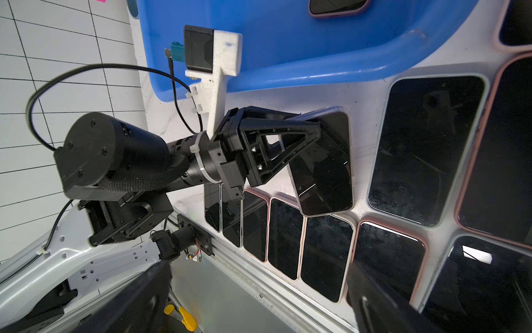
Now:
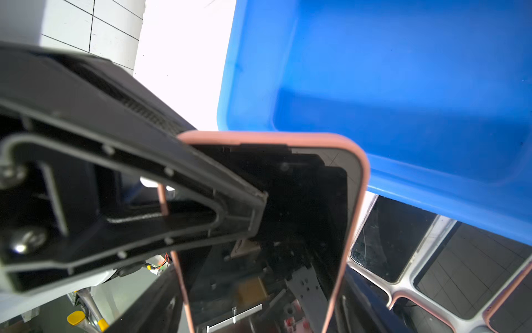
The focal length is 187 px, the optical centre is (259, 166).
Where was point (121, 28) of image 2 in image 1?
[127, 84]
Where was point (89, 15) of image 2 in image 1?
[105, 86]
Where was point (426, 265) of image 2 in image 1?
[376, 178]
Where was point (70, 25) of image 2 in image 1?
[95, 96]
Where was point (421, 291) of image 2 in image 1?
[381, 208]
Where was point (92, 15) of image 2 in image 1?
[106, 85]
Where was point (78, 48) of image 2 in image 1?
[104, 110]
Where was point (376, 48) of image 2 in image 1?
out of view
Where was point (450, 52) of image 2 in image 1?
out of view
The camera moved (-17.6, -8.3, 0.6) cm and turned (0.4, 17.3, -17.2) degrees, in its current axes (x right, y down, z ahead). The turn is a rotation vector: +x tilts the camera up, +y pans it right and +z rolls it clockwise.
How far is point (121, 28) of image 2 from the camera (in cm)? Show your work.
Same point in image 1: (127, 84)
Lens distortion: small, but non-square pixels can throw off triangulation
Depth ≈ 52.6 cm
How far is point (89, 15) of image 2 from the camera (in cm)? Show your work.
Same point in image 1: (105, 86)
Lens distortion: small, but non-square pixels can throw off triangulation
Depth ≈ 46.7 cm
